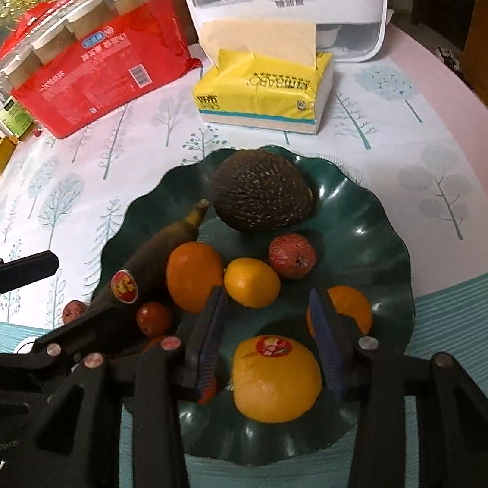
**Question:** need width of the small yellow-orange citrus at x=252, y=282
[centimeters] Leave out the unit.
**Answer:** 3.6

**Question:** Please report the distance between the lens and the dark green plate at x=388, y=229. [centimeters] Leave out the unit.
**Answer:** 17.0

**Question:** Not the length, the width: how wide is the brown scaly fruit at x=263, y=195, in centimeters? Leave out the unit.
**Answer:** 6.3

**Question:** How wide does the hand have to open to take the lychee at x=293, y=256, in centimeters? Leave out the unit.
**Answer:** 2.9

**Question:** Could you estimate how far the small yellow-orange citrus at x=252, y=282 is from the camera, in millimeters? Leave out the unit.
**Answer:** 154

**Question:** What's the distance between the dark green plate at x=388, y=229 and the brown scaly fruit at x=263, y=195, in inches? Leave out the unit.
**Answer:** 3.5

